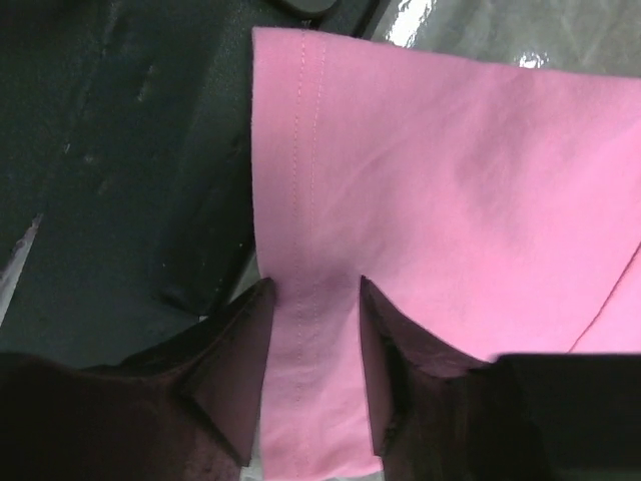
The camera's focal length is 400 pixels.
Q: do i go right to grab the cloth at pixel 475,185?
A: Yes
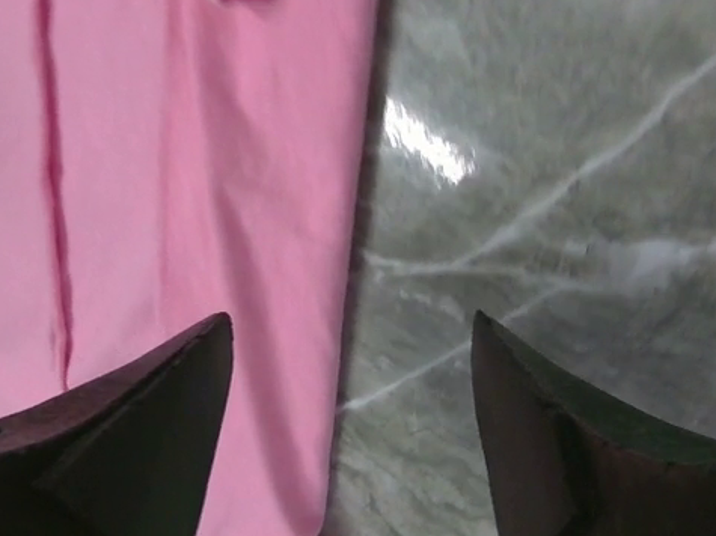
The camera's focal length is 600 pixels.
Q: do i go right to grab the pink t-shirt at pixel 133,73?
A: No
